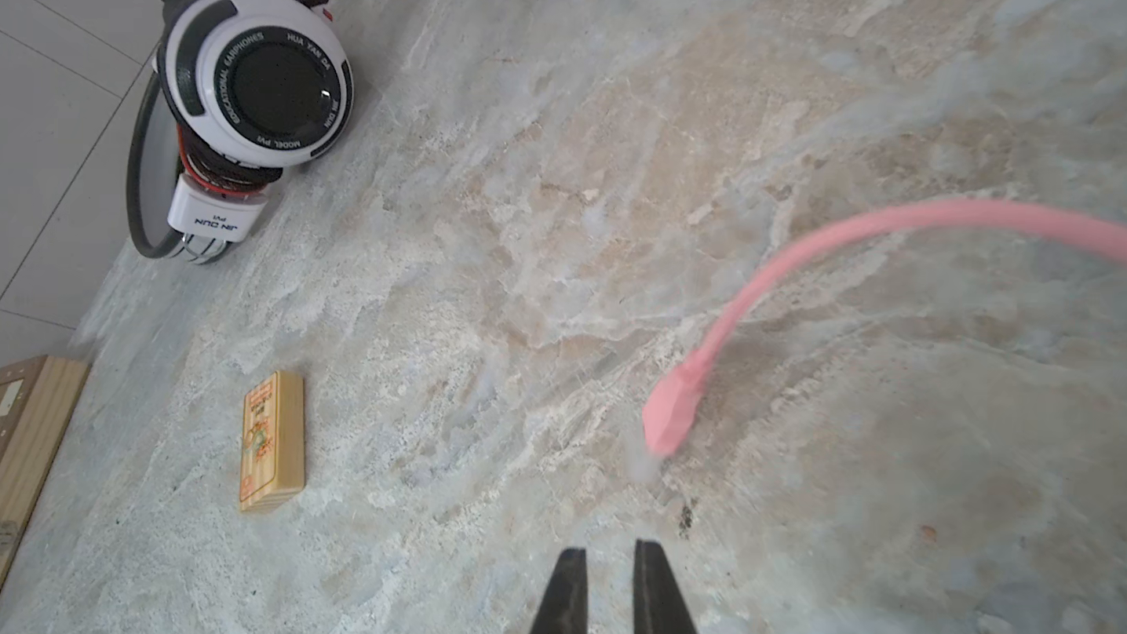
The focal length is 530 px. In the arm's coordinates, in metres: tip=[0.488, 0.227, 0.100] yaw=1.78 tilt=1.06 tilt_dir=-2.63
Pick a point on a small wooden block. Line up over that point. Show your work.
Small wooden block: at (271, 475)
Going straight down, the gripper lands at: (728, 581)
Error right in the image ≈ -0.210 m
Error up in the image ≈ 0.045 m
Image right, in the arm's axes = (cos(yaw), sin(yaw)) = (cos(1.78), sin(1.78)) = (-0.208, 0.978)
Image up, in the arm's axes = (-sin(yaw), cos(yaw)) = (-0.978, -0.208)
Move = error right · image right + error up · image up = -0.210 · (-0.208, 0.978) + 0.045 · (-0.978, -0.208) = (0.000, -0.215) m
Goal = tip + move = (0.488, 0.227) + (0.000, -0.215) = (0.488, 0.012) m
Length of the move = √(0.000² + (-0.215)²) = 0.215 m
Lined up before the move (within 0.02 m)? 0.215 ≥ 0.02, so no
